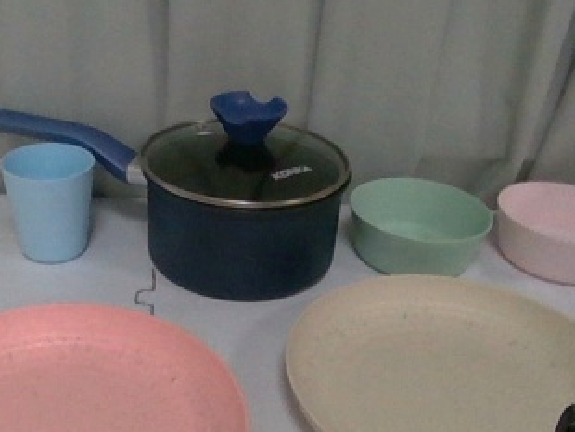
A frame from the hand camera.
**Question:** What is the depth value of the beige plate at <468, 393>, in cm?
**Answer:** 50.4 cm

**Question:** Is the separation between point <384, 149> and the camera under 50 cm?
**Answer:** No

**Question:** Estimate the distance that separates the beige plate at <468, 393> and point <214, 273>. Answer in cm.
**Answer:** 20.1 cm

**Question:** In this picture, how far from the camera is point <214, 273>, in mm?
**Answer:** 571 mm

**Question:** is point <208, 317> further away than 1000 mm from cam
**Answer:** No

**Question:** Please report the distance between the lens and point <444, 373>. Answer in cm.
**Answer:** 51.9 cm

